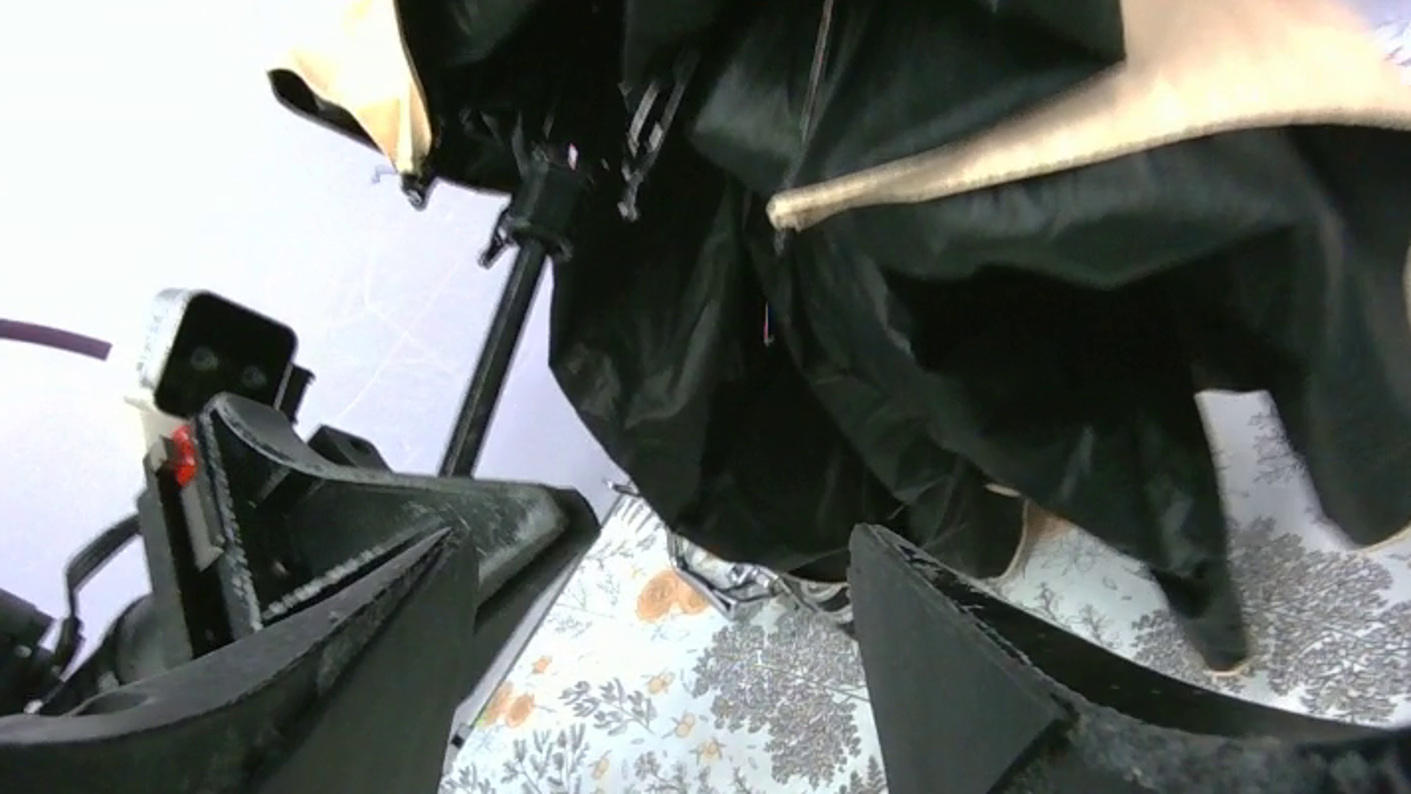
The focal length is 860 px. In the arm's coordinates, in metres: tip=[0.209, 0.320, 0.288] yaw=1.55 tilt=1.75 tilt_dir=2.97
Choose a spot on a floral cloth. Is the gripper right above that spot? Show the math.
Floral cloth: at (665, 779)
Spot straight below the gripper: below the image
Gap right in the image ≈ -0.230 m
Gap up in the image ≈ 0.176 m
Image right, in the arm's axes = (cos(yaw), sin(yaw)) = (cos(1.55), sin(1.55)) = (0.021, 1.000)
Image up, in the arm's axes = (-sin(yaw), cos(yaw)) = (-1.000, 0.021)
Move = gap right * image right + gap up * image up = -0.230 * (0.021, 1.000) + 0.176 * (-1.000, 0.021) = (-0.181, -0.226) m
Goal = tip + move = (0.209, 0.320) + (-0.181, -0.226) = (0.028, 0.094) m
Distance to move = sqrt((-0.181)^2 + (-0.226)^2) = 0.290 m
Lined up (within 0.02 m)? 0.290 >= 0.02, so no
